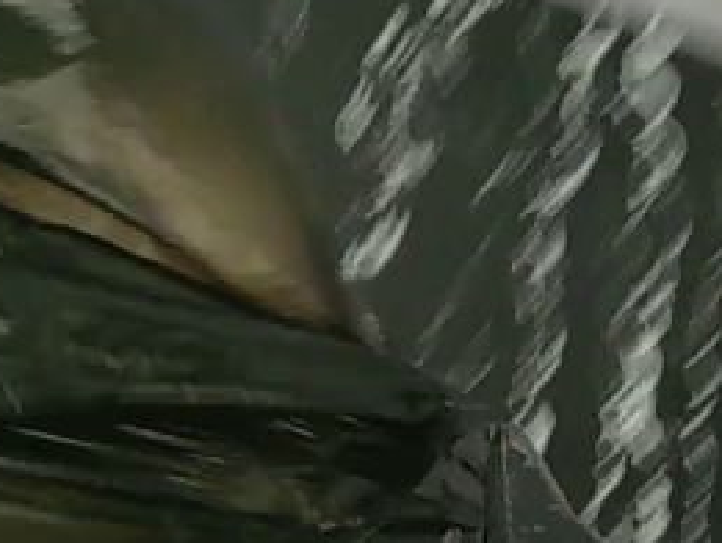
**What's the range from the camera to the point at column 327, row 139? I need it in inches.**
About 22.9 inches.

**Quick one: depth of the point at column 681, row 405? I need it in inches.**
Depth: 22.2 inches.

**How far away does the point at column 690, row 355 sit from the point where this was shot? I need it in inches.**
Close to 22.7 inches.

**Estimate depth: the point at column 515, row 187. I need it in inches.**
Around 23.4 inches.

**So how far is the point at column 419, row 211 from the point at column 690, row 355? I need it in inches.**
It's about 6.6 inches.

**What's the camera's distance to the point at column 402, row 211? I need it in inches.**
22.6 inches, roughly.

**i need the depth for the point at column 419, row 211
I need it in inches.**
Roughly 22.7 inches from the viewpoint.

